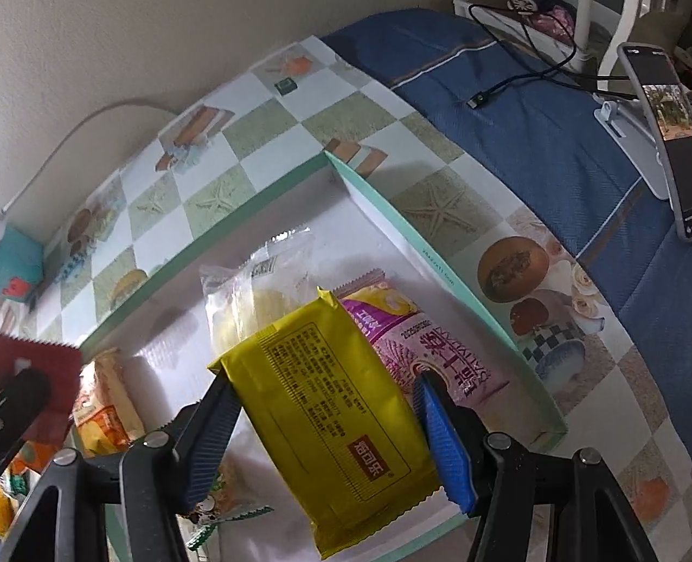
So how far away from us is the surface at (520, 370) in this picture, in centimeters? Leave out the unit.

15.1

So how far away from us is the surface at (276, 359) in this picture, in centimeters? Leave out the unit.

10.6

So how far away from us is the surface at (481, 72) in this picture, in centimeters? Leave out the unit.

27.1

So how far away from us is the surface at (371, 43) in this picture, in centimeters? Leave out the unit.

32.7

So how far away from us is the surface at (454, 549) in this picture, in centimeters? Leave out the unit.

13.7

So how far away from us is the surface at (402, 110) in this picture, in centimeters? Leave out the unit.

26.3

